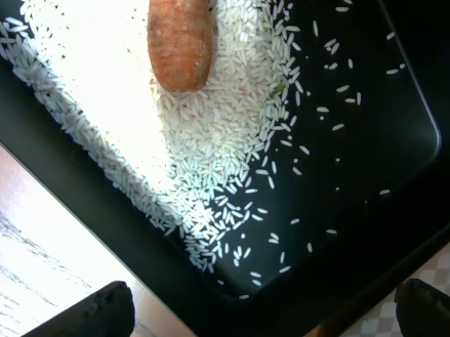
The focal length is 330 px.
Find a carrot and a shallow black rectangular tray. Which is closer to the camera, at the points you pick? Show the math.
Carrot: at (179, 28), depth ≈ 13.0 cm
Shallow black rectangular tray: at (435, 142), depth ≈ 20.7 cm
Comparison: 13.0 < 20.7
Answer: carrot
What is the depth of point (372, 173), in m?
0.202
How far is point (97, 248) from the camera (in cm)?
17.8
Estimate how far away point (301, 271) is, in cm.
20.3
